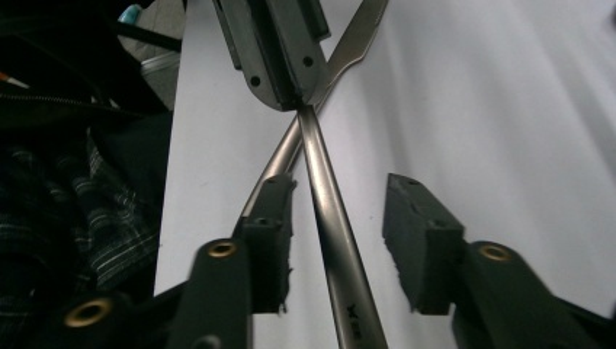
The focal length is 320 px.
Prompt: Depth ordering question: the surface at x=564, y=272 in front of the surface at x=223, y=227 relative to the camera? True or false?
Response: True

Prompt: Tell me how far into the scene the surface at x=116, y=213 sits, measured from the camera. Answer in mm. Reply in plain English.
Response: The surface at x=116, y=213 lies at roughly 319 millimetres from the camera.

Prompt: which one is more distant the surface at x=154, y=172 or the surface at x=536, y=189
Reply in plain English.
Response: Depth comparison of the surface at x=154, y=172 and the surface at x=536, y=189: the farther is the surface at x=154, y=172.

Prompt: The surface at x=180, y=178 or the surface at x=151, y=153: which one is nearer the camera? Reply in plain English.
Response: In the comparison between the surface at x=180, y=178 and the surface at x=151, y=153, the closer to the camera is the surface at x=180, y=178.

